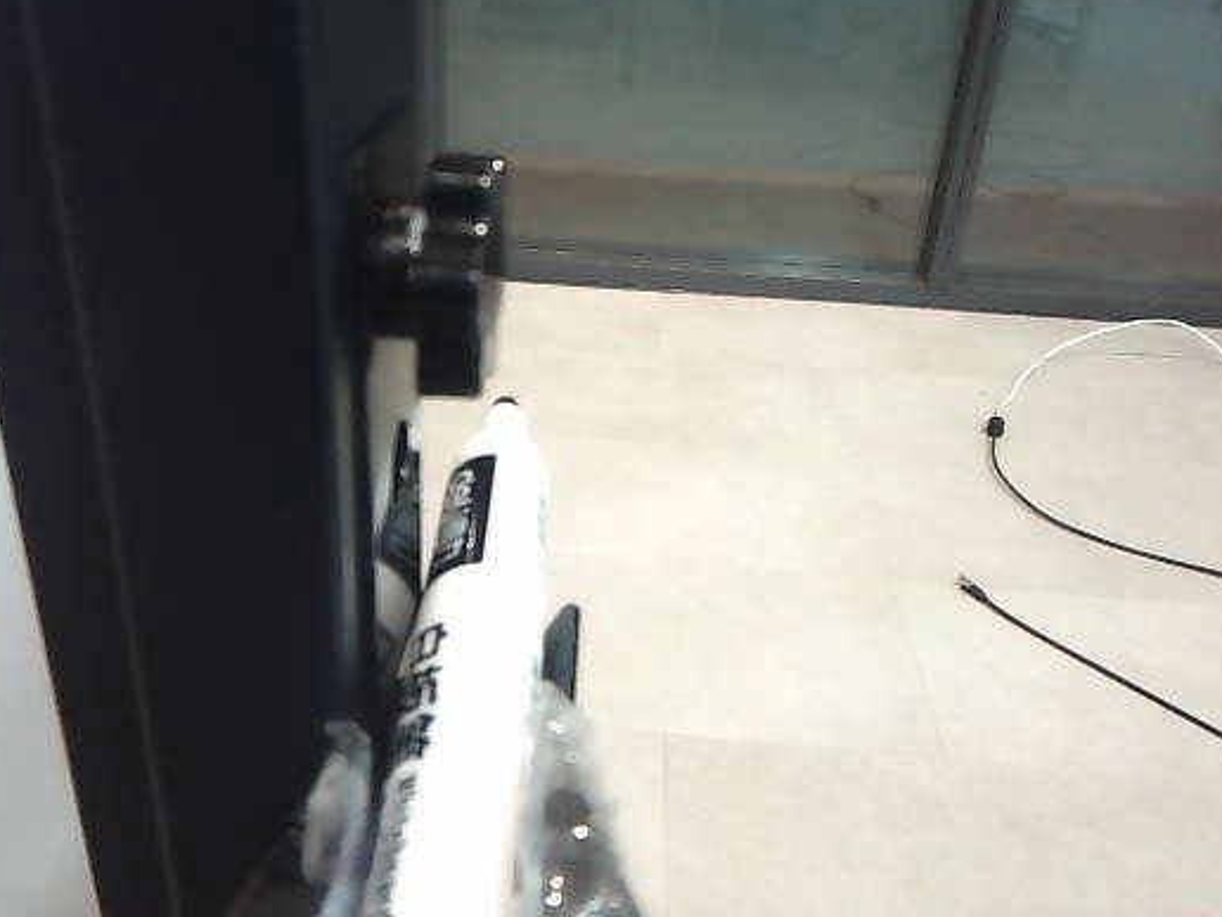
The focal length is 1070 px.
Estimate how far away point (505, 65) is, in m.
1.995
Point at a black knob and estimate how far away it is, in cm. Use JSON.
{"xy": [434, 252], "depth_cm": 9.2}
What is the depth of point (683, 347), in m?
2.038
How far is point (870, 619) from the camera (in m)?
1.378
